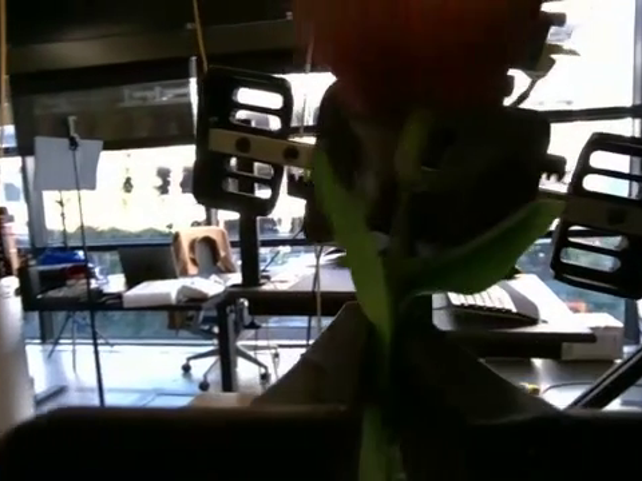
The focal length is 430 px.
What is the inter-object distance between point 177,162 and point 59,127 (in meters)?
0.882

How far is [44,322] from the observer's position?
3.480m

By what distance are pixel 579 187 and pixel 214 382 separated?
114.77 inches

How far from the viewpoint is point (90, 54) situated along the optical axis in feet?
9.550

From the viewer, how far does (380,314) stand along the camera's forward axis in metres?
0.092

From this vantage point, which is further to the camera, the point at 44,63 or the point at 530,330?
the point at 44,63

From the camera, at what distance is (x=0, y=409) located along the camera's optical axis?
1.821m

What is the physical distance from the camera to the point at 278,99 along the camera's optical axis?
0.184 metres

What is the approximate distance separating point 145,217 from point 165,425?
11.246ft

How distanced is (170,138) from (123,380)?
168.9 cm

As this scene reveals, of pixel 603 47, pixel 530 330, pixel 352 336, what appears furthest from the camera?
pixel 603 47

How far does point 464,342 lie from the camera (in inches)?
33.09

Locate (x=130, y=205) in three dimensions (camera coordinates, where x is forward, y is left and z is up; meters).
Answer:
(3.214, 1.389, 0.259)

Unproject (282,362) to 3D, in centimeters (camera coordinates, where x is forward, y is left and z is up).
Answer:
(286.4, 25.0, -80.8)

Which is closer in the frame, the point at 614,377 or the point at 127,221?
the point at 614,377

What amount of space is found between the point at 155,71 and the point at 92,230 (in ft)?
4.090

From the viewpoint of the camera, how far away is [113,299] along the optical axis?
195.5cm

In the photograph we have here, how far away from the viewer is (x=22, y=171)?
3207mm

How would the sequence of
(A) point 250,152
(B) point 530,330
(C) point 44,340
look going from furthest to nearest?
(C) point 44,340 → (B) point 530,330 → (A) point 250,152

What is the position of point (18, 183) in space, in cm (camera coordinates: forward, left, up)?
(320.9, 219.4, 41.2)

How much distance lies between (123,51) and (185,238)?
4.227 feet

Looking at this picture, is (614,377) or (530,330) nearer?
(614,377)

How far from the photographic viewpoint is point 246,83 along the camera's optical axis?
180mm
